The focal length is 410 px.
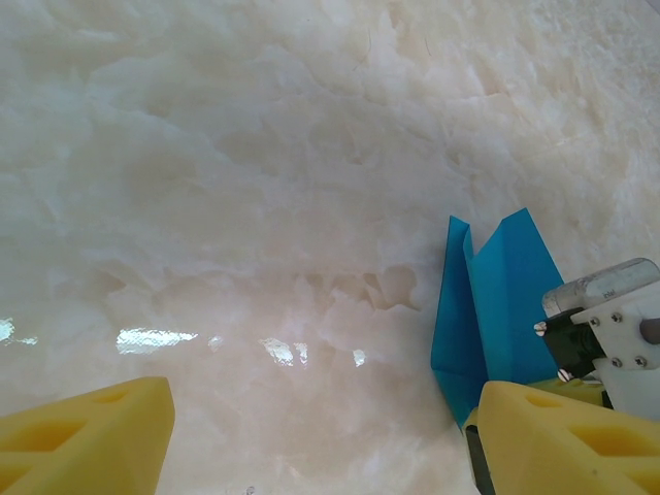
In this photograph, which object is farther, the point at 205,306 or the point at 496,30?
the point at 496,30

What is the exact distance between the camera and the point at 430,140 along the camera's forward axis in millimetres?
273

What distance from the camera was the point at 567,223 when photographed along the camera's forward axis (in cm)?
34.7

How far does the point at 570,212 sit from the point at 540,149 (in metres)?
0.06

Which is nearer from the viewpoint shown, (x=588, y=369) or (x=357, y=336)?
(x=588, y=369)

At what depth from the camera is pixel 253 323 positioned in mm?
192

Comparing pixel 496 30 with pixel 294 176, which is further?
pixel 496 30

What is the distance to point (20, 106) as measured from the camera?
0.16 metres

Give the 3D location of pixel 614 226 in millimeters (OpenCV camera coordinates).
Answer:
(282, -24, 390)

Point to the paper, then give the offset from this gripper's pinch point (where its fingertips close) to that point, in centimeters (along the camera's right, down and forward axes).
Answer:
(496, 309), offset (10.9, 0.3, 16.2)

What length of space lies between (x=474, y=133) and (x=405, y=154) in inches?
2.99

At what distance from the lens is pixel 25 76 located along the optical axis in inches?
6.26

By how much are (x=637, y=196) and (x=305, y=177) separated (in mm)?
403

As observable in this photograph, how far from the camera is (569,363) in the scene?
0.14 meters

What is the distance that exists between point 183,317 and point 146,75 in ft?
0.36

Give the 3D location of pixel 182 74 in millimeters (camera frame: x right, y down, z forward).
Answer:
(-67, -84, 192)

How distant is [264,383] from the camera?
0.627 feet

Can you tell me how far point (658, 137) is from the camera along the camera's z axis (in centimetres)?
47.9
